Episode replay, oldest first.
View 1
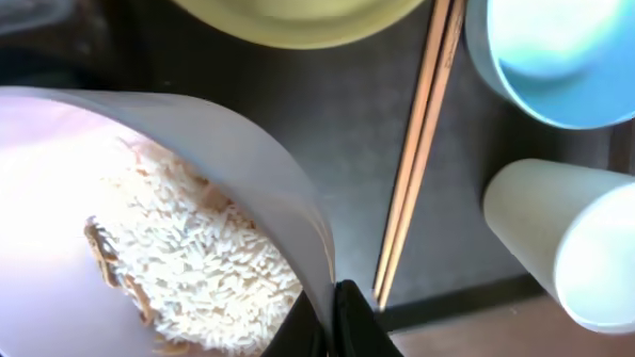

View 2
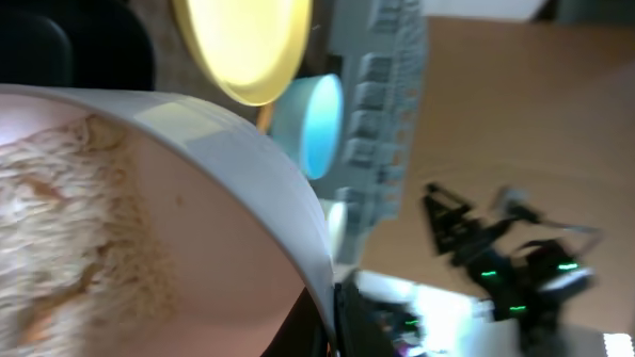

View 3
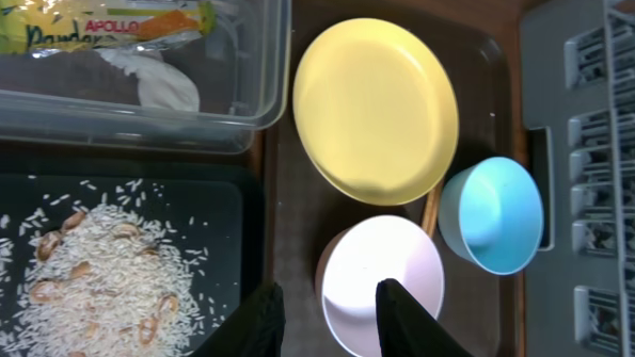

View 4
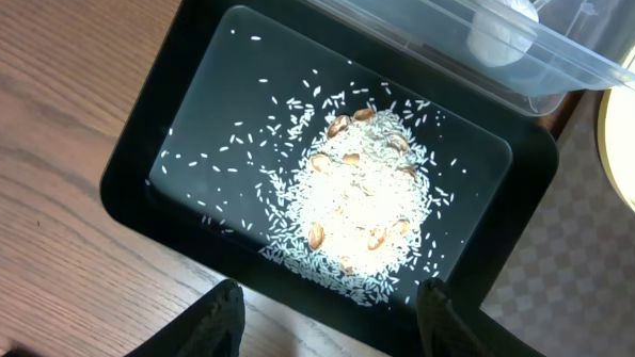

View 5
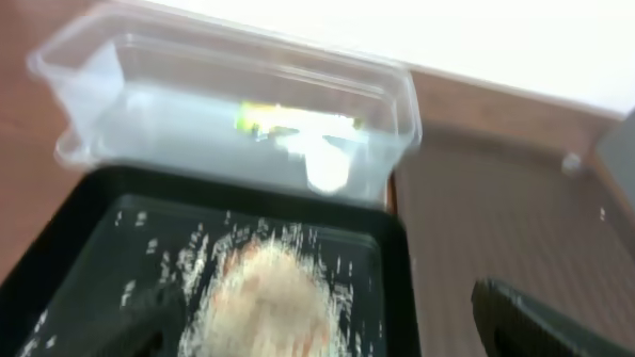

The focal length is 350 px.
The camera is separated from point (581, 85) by 61 cm.
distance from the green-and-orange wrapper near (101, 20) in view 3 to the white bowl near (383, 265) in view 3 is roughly 30 cm
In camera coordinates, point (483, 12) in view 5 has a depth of 54 cm.
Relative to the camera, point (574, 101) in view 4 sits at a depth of 25 cm.
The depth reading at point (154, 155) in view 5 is 33 cm.
